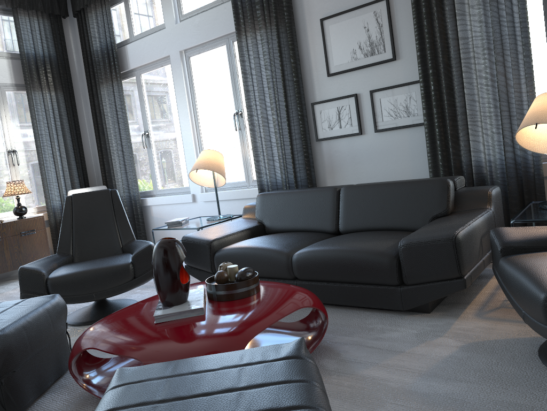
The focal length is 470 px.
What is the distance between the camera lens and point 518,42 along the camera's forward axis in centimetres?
296

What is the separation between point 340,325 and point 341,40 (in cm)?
231

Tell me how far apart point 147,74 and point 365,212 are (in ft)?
11.0

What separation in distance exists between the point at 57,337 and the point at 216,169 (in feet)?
6.42

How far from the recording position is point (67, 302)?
2.88 meters

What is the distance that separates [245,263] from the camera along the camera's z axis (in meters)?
2.91

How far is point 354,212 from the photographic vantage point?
3.08 m

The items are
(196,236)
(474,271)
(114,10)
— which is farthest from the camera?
(114,10)

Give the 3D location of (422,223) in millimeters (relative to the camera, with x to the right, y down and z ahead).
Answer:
(879, 220, 2786)

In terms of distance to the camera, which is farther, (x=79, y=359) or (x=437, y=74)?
(x=437, y=74)

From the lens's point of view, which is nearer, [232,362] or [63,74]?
[232,362]

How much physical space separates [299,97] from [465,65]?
1.34 m

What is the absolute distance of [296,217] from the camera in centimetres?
335

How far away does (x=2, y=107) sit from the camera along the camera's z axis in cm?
517

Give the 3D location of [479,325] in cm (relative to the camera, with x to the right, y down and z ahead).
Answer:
(93, 63, 214)

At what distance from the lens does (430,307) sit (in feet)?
7.75

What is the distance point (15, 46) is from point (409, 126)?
449 cm

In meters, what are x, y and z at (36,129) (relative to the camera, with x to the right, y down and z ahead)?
(-2.66, -0.63, 5.30)

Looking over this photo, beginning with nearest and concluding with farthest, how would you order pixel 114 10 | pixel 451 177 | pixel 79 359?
pixel 79 359, pixel 451 177, pixel 114 10

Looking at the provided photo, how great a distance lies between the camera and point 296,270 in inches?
106

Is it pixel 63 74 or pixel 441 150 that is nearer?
pixel 441 150

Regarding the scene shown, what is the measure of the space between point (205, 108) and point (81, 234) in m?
1.95

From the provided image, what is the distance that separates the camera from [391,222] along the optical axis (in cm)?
291
